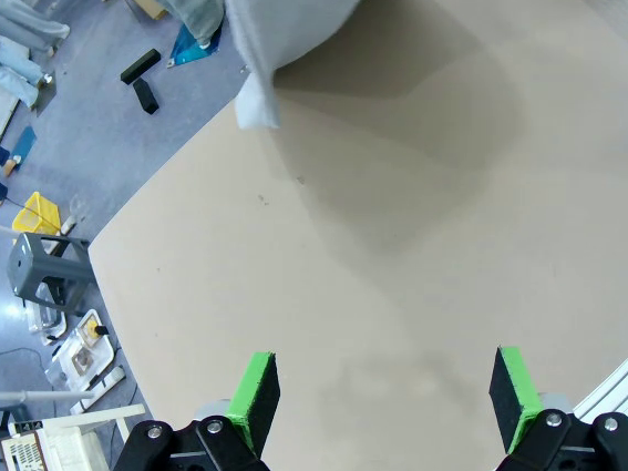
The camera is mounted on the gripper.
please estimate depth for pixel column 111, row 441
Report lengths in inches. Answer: approximately 59.3 in
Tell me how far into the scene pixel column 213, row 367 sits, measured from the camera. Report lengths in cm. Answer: approximately 47.7 cm
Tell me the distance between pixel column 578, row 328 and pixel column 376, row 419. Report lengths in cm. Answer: approximately 23.1 cm
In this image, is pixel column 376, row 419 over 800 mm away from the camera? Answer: nope
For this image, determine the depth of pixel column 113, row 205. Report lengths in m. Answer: approximately 1.862 m
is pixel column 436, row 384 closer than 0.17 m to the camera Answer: nope
